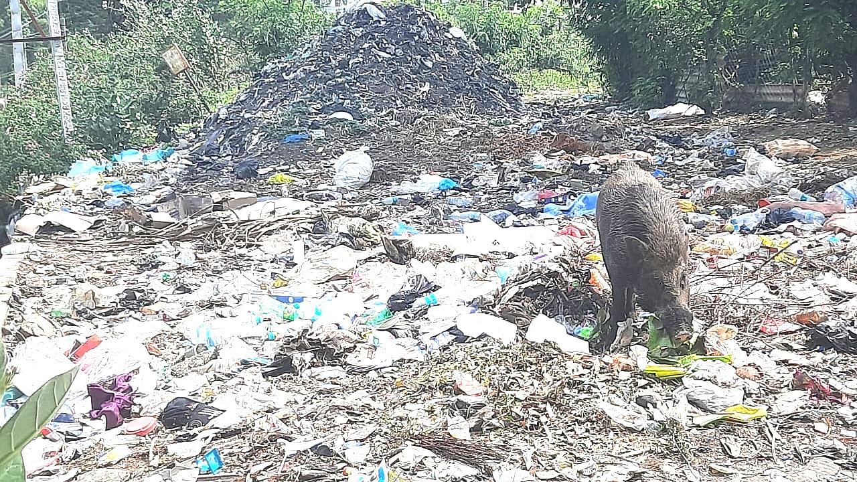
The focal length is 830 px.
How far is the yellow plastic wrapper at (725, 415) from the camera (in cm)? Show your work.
Opposite edges: (693, 417), (766, 411)
True span ≈ 29.5 cm
Span in the image = √((766 - 693)² + (417 - 411)²) = 73 px
Depth = focal length · true span / span in the image = 830 · 29.5 / 73 = 335.4 cm
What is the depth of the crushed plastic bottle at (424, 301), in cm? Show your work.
Opposite edges: (412, 304), (437, 298)
True span ≈ 14.9 cm
Span in the image = √((437 - 412)² + (304 - 298)²) = 26 px
Depth = focal length · true span / span in the image = 830 · 14.9 / 26 = 475.7 cm
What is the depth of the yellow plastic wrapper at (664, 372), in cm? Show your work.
Opposite edges: (642, 370), (686, 373)
True span ≈ 19.4 cm
Span in the image = √((686 - 642)² + (373 - 370)²) = 44 px
Depth = focal length · true span / span in the image = 830 · 19.4 / 44 = 366.0 cm
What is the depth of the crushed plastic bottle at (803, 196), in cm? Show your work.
Opposite edges: (790, 188), (815, 201)
True span ≈ 23.3 cm
Span in the image = √((815 - 790)² + (201 - 188)²) = 28 px
Depth = focal length · true span / span in the image = 830 · 23.3 / 28 = 690.7 cm
